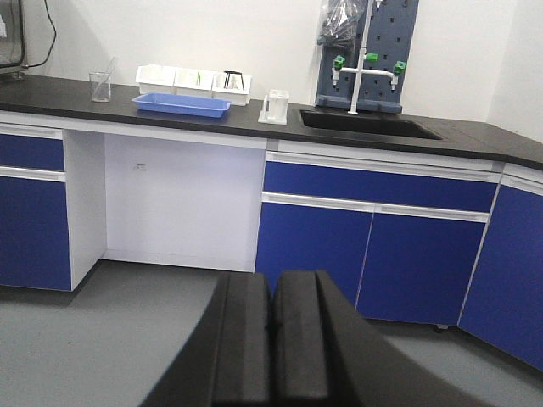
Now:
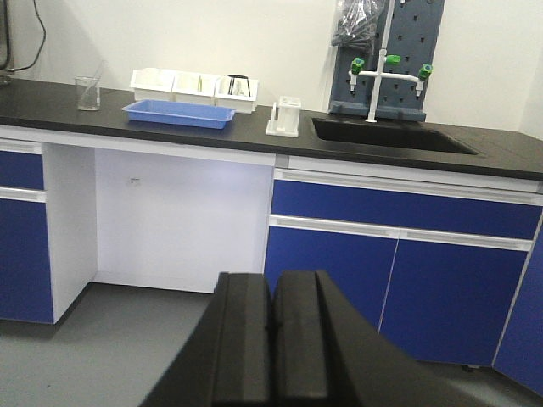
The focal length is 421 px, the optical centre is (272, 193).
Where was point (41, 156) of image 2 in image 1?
[62, 141]
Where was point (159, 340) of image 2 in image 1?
[164, 307]
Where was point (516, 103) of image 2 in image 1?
[483, 96]
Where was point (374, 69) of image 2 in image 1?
[355, 65]
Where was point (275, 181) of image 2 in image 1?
[266, 163]
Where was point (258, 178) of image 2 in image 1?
[251, 160]
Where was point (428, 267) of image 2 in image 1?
[400, 237]
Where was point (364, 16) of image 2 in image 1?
[346, 18]
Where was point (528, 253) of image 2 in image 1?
[485, 224]
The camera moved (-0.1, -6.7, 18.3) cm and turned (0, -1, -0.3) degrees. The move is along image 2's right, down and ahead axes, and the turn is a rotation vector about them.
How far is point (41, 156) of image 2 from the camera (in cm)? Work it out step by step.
Match in image 1: (62, 141)
Lens distortion: small
Without the rotation = (62, 141) rotated by (0, 1, 0.3) degrees = (71, 140)
Parallax in x = 71 − 41 = 30 px
Pixels from centre = 71 − 272 = -201 px
Depth = (focal length × move right − pixels from centre × move ahead) ÷ parallax = (421 × (-0.1) − (-201) × 18.3) ÷ 30 = (-42.1 − (-3678.3)) ÷ 30 = 3636.2 ÷ 30 = 121.2 cm
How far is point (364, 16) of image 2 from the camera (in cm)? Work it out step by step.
Match in image 1: (346, 18)
Lens distortion: small
Without the rotation = (346, 18) rotated by (0, 1, 0.3) degrees = (355, 18)
Parallax in x = 355 − 364 = -9 px, too small to triangulate
Estimated depth ≈ 166.0 cm
